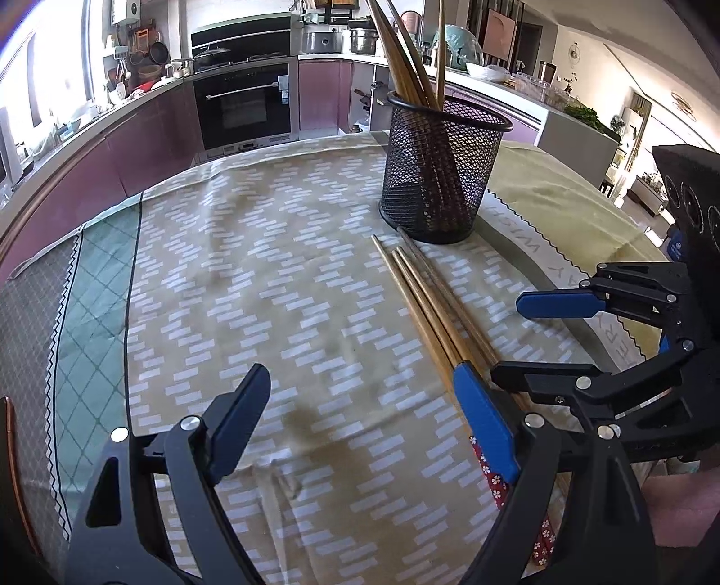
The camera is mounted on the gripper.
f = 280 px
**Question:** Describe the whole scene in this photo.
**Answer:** A table with a patterned cloth fills most of the view, with several chopsticks lying on it and more standing in a mesh holder. Gripper fingers reach in from the bottom and from the right. Behind the table is a kitchen with curved counters, an oven and various pots and utensils.

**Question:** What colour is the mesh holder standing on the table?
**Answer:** The mesh holder is black.

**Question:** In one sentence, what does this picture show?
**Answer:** It shows grippers over a cloth-covered table with chopsticks and a mesh holder, in a home kitchen.

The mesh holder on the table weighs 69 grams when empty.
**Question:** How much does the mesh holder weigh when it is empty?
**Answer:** It weighs 69 grams when empty.

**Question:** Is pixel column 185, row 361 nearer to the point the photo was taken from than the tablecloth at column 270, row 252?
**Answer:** yes

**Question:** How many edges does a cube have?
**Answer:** A cube has twelve edges.

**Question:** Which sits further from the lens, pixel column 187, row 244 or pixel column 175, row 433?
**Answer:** pixel column 187, row 244

